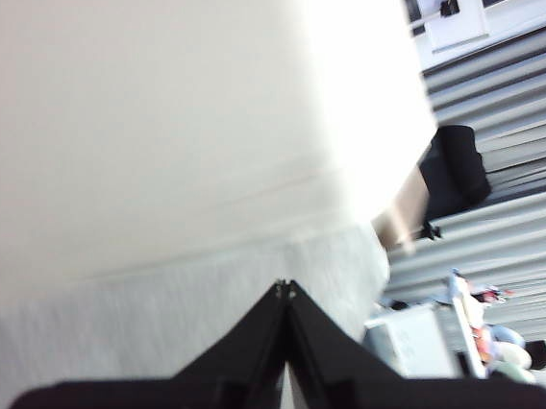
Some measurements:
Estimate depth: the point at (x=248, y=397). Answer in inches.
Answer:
2.9 in
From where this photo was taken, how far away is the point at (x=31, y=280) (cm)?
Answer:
23.9 cm
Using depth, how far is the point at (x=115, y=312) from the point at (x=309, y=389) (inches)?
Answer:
8.9 in
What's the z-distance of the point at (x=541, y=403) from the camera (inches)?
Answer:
2.0 in
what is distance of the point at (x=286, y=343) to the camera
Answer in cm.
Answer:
11.2 cm
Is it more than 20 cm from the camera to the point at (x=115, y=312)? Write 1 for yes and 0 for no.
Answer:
1
